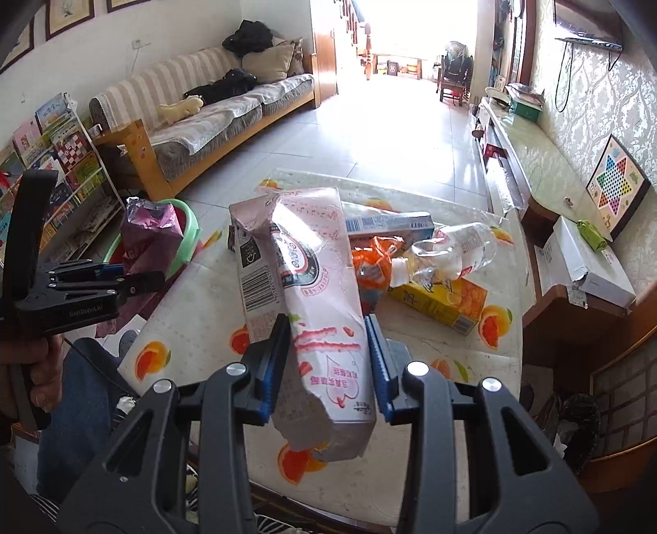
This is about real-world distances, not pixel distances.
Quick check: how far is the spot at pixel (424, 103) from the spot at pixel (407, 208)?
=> About 2.7 metres.
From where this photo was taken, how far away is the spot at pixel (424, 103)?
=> About 2.4 metres.
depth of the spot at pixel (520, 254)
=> About 0.6 metres.
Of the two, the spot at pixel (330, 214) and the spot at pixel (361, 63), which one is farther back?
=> The spot at pixel (361, 63).
